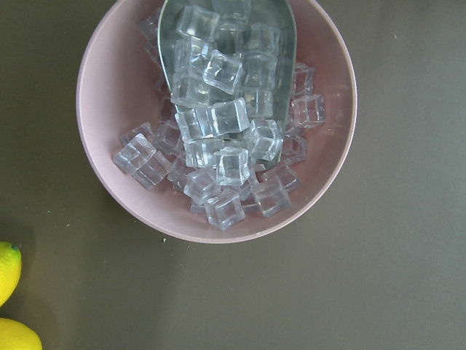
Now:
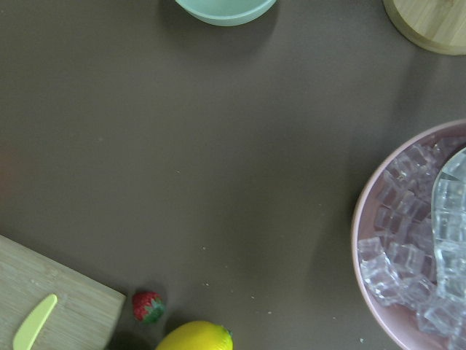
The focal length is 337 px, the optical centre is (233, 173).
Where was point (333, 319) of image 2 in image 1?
[136, 223]
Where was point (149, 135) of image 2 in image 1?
out of view
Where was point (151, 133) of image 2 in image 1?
out of view
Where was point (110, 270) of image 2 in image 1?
out of view
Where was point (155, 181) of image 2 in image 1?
out of view
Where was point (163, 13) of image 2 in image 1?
out of view
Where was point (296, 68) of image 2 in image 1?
out of view
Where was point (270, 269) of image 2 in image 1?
[65, 180]
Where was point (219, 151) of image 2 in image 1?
out of view
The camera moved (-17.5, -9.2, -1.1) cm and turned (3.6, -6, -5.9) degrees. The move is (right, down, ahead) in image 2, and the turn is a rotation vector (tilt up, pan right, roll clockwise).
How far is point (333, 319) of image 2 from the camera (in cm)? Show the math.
Same point in image 1: (136, 223)
Lens distortion: small
Without the rotation = (136, 223) rotated by (-3.6, 6, 5.9) degrees = (167, 235)
Disparity in x = 167 - 333 = -166 px
Pixels from centre = 167 - 233 = -66 px
Depth = (focal length * move right - pixels from centre * move ahead) / disparity = (337 * (-17.5) - (-66) * (-1.1)) / (-166) = (-5897.5 - 72.6) / (-166) = -5970.1 / (-166) = 36.0 cm
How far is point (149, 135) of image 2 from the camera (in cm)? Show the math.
Same point in image 1: out of view, so can't triangulate
Depth ≈ 38.5 cm
